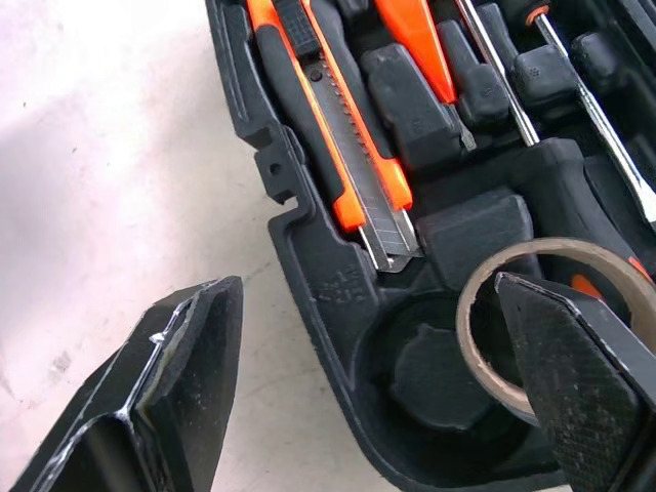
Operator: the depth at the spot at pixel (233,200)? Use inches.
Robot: Maybe 7.3 in.
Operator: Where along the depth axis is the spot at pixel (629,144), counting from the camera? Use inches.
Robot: 5.5 in.
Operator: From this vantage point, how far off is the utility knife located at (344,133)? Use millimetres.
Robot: Roughly 155 mm.
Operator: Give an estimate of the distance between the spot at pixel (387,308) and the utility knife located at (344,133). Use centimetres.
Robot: Estimated: 6.7 cm.
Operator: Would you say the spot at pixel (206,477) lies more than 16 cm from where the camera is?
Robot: nope
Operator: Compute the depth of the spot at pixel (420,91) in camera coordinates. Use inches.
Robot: Somewhere near 6.0 in.
